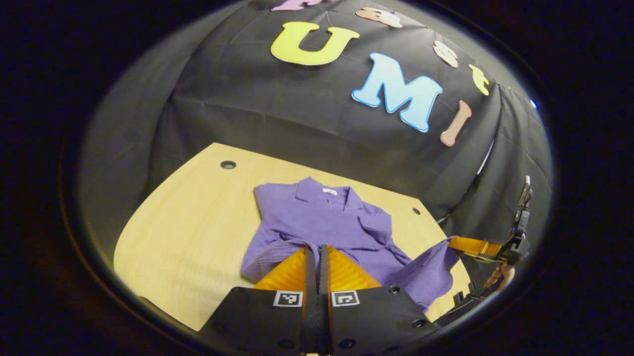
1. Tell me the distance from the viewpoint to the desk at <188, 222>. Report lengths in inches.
~10.0 in.
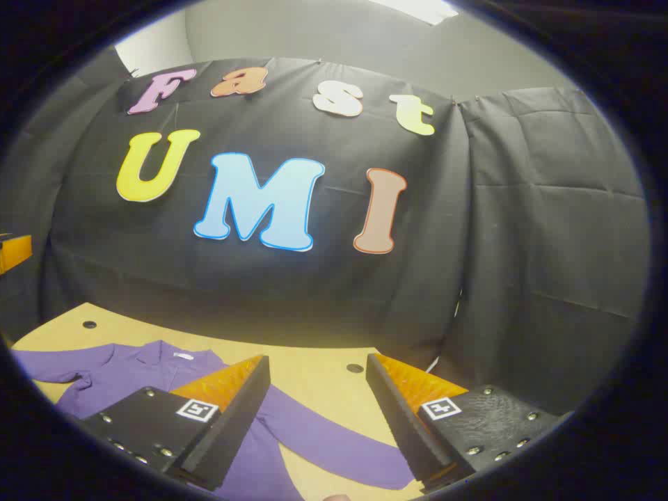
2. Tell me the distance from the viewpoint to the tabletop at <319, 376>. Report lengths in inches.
~19.4 in.
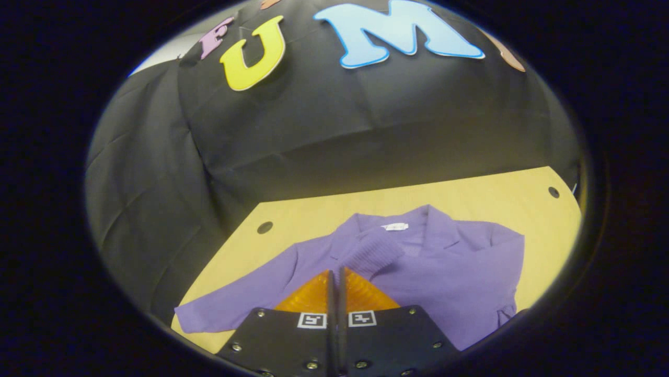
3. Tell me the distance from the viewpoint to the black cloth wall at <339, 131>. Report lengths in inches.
~15.1 in.
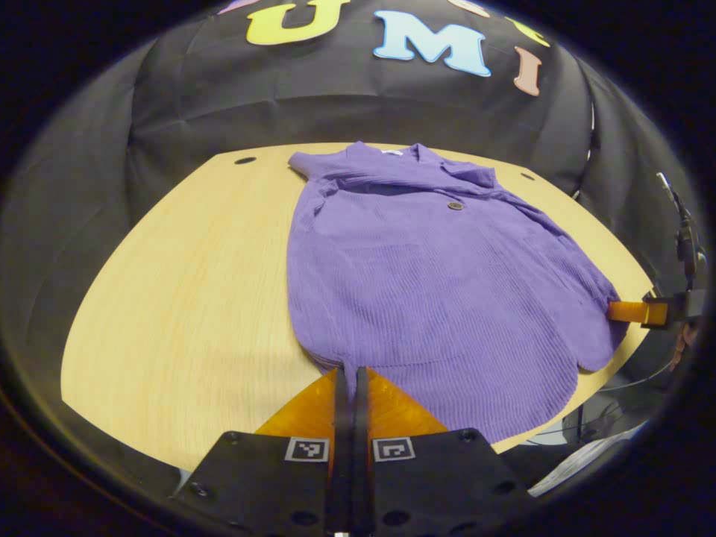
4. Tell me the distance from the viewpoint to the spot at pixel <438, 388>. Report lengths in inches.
~5.3 in.
